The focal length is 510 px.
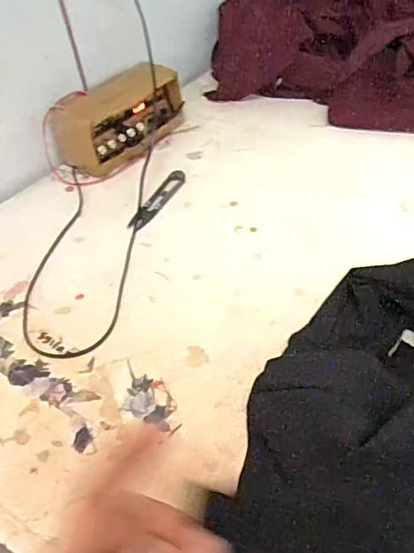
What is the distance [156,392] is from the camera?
46.3 cm

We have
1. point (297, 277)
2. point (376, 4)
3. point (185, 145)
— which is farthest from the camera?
point (376, 4)

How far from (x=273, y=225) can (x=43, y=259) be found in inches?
10.42

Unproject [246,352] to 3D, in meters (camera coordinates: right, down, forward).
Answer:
(0.038, 0.073, 0.480)

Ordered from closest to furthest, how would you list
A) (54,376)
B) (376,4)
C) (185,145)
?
(54,376) < (185,145) < (376,4)

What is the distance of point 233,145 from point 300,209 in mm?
170

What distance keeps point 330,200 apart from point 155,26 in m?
0.421

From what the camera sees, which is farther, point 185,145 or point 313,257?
point 185,145

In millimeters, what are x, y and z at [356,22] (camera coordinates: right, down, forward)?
(237, -398, 804)

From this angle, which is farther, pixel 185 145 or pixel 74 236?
pixel 185 145

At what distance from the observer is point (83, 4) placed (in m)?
0.701

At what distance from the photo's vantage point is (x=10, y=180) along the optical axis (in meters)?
0.749

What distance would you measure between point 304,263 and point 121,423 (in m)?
0.257

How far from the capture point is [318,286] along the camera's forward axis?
540 mm

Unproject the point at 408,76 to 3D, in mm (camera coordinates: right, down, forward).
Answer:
(306, -302, 762)

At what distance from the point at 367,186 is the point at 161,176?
0.267 metres

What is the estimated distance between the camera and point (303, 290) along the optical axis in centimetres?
53.6

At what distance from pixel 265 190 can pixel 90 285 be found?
25.2cm

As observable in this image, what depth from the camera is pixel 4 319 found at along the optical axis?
1.796 ft

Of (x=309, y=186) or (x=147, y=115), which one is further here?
(x=147, y=115)

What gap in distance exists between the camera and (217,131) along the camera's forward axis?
761 millimetres

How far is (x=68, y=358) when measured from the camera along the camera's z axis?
0.504 meters

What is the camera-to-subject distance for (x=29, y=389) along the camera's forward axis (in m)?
0.481
